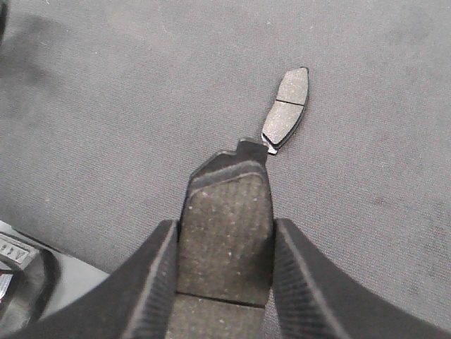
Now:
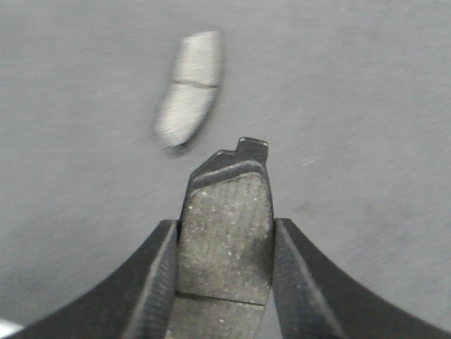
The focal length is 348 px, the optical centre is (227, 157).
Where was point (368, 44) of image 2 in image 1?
[431, 81]
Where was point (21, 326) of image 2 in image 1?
hidden
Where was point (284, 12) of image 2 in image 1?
[360, 58]
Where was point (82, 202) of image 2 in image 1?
hidden
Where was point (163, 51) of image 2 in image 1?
[266, 82]
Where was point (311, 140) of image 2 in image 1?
[384, 148]
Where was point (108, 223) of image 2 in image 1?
hidden
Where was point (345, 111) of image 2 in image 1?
[413, 128]
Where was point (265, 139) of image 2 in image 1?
[345, 146]
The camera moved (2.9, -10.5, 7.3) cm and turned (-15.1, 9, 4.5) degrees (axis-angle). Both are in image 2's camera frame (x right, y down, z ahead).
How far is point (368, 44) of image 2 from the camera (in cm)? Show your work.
Same point in image 1: (431, 81)
Lens distortion: small
With the camera's turn undone = (431, 81) rotated by (15.1, -9, -4.5) degrees = (369, -28)
Shift in y = -28 - 44 = -72 px
Pixels from centre = -28 - 157 = -185 px
Depth = (focal length × move down - pixels from centre × move ahead) / shift = (348 × (-10.5) - (-185) × 7.3) / (-72) = (-3654 - (-1350.5)) / (-72) = -2303.5 / (-72) = 32.0 cm
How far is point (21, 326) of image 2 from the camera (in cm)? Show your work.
Same point in image 1: hidden, so can't triangulate
Depth ≈ 28.7 cm
